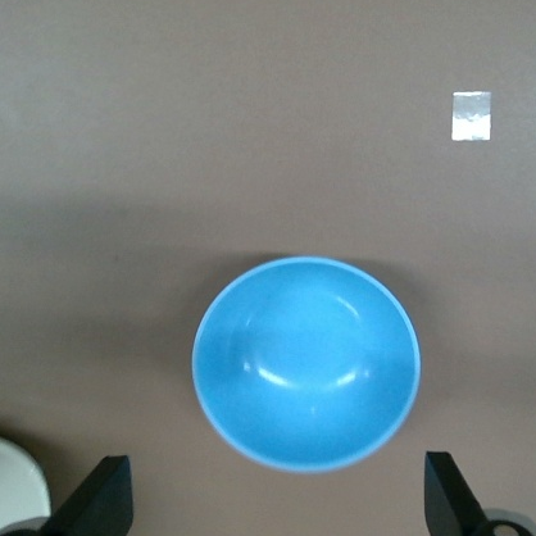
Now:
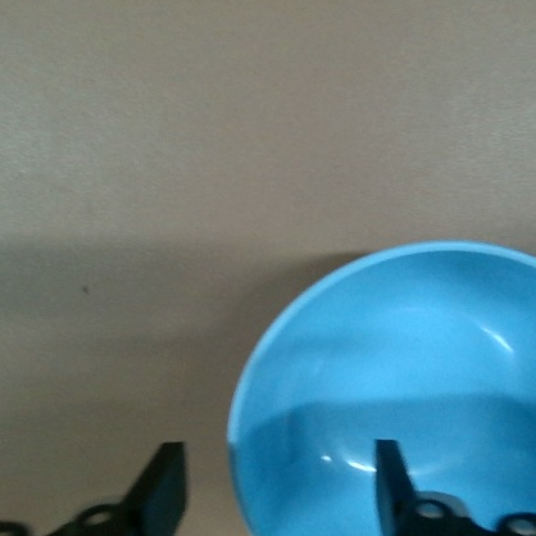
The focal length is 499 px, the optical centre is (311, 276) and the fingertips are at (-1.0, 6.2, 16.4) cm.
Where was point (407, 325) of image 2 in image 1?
[305, 297]
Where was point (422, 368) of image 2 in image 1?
[311, 322]
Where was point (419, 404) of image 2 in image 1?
[309, 342]
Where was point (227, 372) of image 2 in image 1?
[198, 310]
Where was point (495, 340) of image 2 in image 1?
[353, 313]
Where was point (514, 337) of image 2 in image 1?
[363, 313]
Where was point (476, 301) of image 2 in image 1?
[344, 292]
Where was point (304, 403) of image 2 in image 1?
[240, 333]
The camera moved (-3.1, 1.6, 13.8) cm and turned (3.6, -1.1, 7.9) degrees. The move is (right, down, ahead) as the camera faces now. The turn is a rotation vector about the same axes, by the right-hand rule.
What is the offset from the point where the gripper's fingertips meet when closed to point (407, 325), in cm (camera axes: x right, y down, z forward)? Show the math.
Match in image 1: (305, 297)
Lens distortion: small
Without the rotation = (305, 297) rotated by (-3.6, 1.1, -7.9) degrees = (320, 328)
Shift in x = 320 - 407 = -87 px
Pixels from centre = 320 - 311 = 9 px
Depth = (focal length * move right - pixels from centre * move ahead) / shift = (499 * (-3.1) - 9 * 13.8) / (-87) = (-1546.9 - 124.2) / (-87) = -1671.1 / (-87) = 19.2 cm
Right of the camera = (x - centre x) * depth / focal length = (407 - 311) * 19.2 / 499 = 3.7 cm
Down from the camera = (y - centre y) * depth / focal length = (325 - 276) * 19.2 / 499 = 1.9 cm
Offset = (right, down, depth) - fingertips = (3.7, 1.9, 19.2) - (-1.0, 6.2, 16.4) = (4.7, -4.3, 2.8) cm
Between the fingers? no
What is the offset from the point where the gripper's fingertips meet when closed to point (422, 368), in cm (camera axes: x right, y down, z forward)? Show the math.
Match in image 1: (311, 322)
Lens distortion: small
Without the rotation = (311, 322) rotated by (-3.6, 1.1, -7.9) degrees = (329, 353)
Shift in x = 329 - 422 = -93 px
Pixels from centre = 329 - 311 = 18 px
Depth = (focal length * move right - pixels from centre * move ahead) / shift = (499 * (-3.1) - 18 * 13.8) / (-93) = (-1546.9 - 248.4) / (-93) = -1795.3 / (-93) = 19.3 cm
Right of the camera = (x - centre x) * depth / focal length = (422 - 311) * 19.3 / 499 = 4.3 cm
Down from the camera = (y - centre y) * depth / focal length = (368 - 276) * 19.3 / 499 = 3.6 cm
Offset = (right, down, depth) - fingertips = (4.3, 3.6, 19.3) - (-1.0, 6.2, 16.4) = (5.3, -2.6, 2.9) cm
Between the fingers? no
